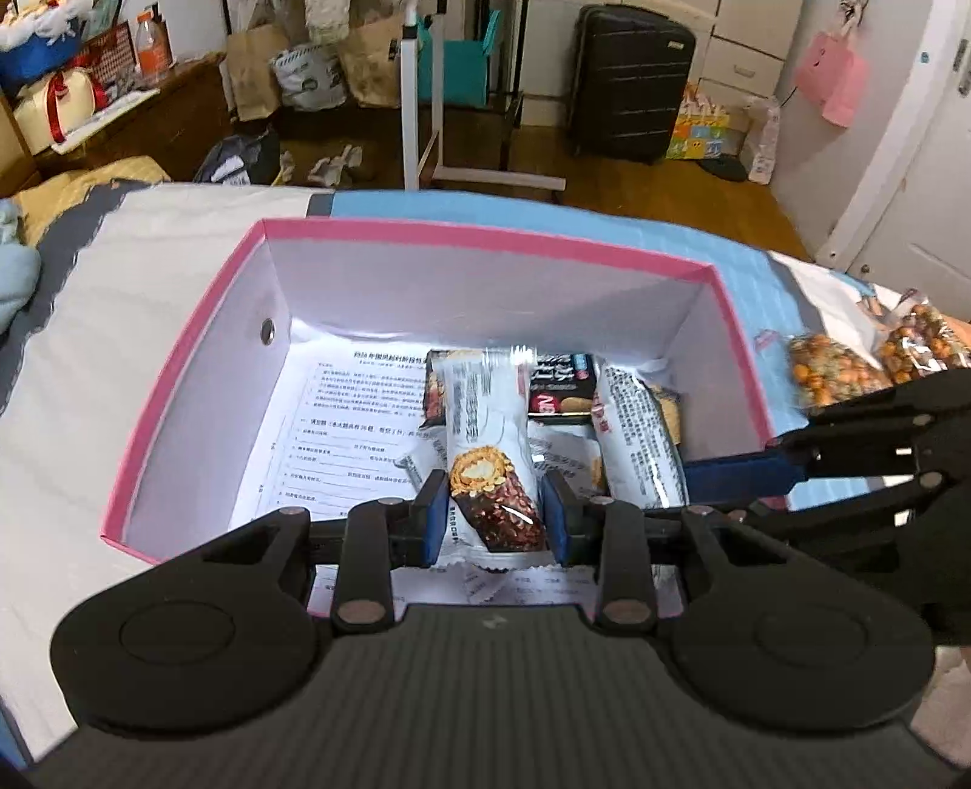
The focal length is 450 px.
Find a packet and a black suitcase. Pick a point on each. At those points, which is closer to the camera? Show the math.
Packet: at (642, 464), depth: about 16.2 cm
Black suitcase: at (635, 56), depth: about 104.7 cm
Comparison: 16.2 < 104.7
Closer to the camera: packet
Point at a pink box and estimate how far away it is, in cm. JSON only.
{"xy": [460, 286], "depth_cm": 27.5}
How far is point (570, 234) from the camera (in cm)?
41.4
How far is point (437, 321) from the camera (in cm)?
30.1
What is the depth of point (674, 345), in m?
0.29
